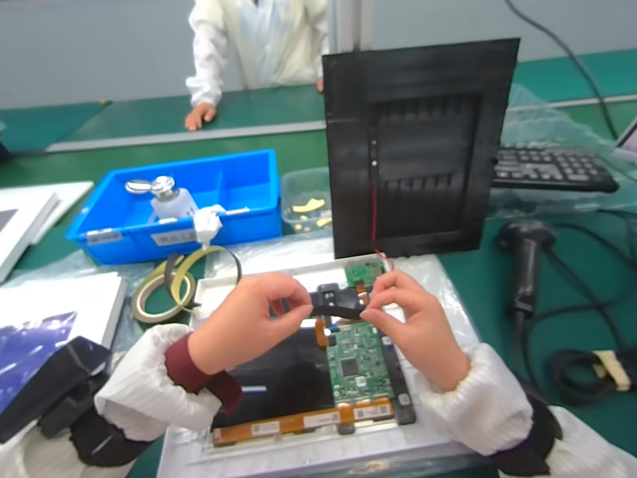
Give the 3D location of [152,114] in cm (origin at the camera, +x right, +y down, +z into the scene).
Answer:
(-77.1, -57.8, 127.2)

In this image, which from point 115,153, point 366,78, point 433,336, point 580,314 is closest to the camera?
point 433,336

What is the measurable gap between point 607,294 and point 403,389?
1.083ft

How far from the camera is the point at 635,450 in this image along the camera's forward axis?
0.929 ft

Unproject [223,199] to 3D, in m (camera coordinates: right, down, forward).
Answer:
(-0.213, -0.089, 0.616)

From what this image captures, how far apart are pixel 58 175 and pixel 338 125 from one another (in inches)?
46.19

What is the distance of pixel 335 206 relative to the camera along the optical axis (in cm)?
41.1

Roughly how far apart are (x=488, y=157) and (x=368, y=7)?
9.97 inches

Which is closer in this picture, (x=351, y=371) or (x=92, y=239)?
(x=351, y=371)

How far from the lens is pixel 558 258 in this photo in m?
0.44

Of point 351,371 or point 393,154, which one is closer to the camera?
point 351,371

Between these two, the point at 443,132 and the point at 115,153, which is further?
the point at 115,153

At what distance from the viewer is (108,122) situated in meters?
1.14

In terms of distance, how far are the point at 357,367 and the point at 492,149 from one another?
356mm

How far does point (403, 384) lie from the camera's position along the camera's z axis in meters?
0.33

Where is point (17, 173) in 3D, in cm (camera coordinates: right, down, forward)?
(-96.3, -21.0, 87.9)

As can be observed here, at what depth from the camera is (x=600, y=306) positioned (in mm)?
382

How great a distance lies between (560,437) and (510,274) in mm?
219

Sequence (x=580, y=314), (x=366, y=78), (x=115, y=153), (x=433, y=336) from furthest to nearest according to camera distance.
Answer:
(x=115, y=153), (x=580, y=314), (x=366, y=78), (x=433, y=336)

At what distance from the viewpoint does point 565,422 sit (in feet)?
0.83

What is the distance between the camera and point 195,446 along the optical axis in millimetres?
307

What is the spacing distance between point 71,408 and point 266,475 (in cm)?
19.7

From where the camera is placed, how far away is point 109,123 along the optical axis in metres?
1.14
